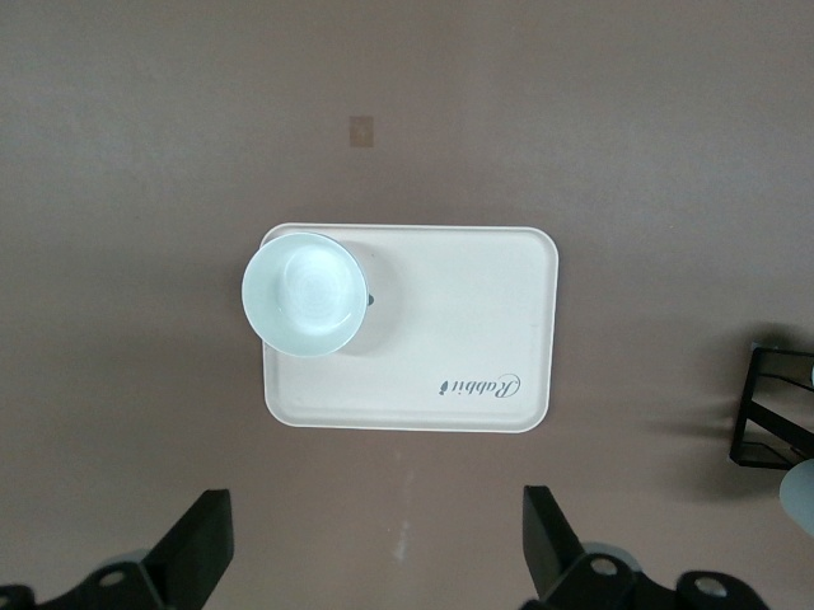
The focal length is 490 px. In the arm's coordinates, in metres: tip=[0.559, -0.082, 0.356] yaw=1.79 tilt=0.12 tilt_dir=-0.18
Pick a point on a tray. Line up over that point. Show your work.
Tray: at (458, 319)
Where the gripper would land: (417, 301)
Error right in the picture ≈ 0.043 m
Error up in the picture ≈ -0.019 m
Picture right, in the arm's axes = (cos(yaw), sin(yaw)) = (cos(1.79), sin(1.79)) = (-0.217, 0.976)
Picture up, in the arm's axes = (-sin(yaw), cos(yaw)) = (-0.976, -0.217)
Move = error right · picture right + error up · picture up = 0.043 · (-0.217, 0.976) + (-0.019) · (-0.976, -0.217) = (0.009, 0.046) m
Goal = tip + move = (0.559, -0.082) + (0.009, 0.046) = (0.568, -0.036) m
Length of the move = √(0.009² + 0.046²) = 0.047 m
Lined up already (within 0.02 m)? 0.047 ≥ 0.02, so no
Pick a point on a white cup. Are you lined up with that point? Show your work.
White cup: at (303, 295)
Where the gripper would land: (417, 301)
Error right in the picture ≈ -0.115 m
Error up in the picture ≈ 0.011 m
Picture right, in the arm's axes = (cos(yaw), sin(yaw)) = (cos(1.79), sin(1.79)) = (-0.217, 0.976)
Picture up, in the arm's axes = (-sin(yaw), cos(yaw)) = (-0.976, -0.217)
Move = error right · picture right + error up · picture up = -0.115 · (-0.217, 0.976) + 0.011 · (-0.976, -0.217) = (0.014, -0.115) m
Goal = tip + move = (0.559, -0.082) + (0.014, -0.115) = (0.573, -0.197) m
Length of the move = √(0.014² + (-0.115)²) = 0.116 m
Lined up (within 0.02 m)? 0.116 ≥ 0.02, so no
